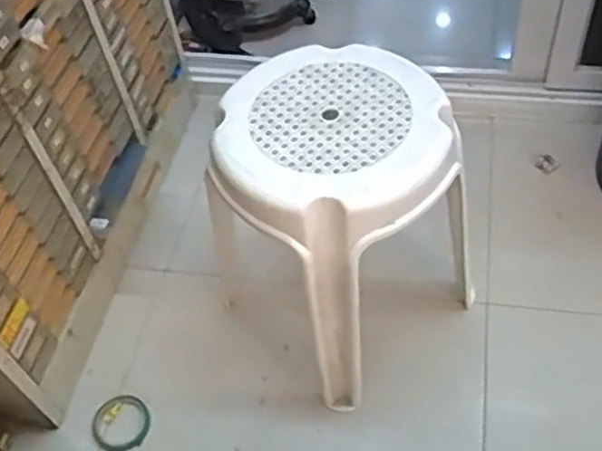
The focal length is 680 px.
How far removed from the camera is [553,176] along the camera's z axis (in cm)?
134.6

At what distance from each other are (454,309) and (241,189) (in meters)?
0.548

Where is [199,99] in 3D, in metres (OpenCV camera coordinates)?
(-0.224, -0.282, 1.521)

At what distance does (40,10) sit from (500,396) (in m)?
0.990

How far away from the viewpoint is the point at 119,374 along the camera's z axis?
1171 millimetres

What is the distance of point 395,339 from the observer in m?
1.185

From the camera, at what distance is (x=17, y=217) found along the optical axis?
96.8cm

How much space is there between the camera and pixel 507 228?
1.229 m

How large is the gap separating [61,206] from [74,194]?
0.055m

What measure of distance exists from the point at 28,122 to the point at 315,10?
1.152 metres

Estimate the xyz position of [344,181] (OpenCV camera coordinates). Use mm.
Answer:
(53, -52, 801)

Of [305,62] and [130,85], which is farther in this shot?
[130,85]

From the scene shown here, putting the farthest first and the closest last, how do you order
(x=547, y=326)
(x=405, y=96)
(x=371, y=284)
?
1. (x=371, y=284)
2. (x=547, y=326)
3. (x=405, y=96)

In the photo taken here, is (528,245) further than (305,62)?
Yes

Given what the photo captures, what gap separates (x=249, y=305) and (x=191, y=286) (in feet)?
0.397

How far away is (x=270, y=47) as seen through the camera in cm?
178.6

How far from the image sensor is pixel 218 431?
109.8 cm

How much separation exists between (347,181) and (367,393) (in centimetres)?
44.8

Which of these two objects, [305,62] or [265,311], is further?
[265,311]

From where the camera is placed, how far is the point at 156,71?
4.519 ft

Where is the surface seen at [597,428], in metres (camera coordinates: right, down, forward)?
(0.533, 0.366, 1.187)

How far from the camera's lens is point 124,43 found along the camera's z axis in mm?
1240

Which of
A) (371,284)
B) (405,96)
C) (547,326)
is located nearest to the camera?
(405,96)
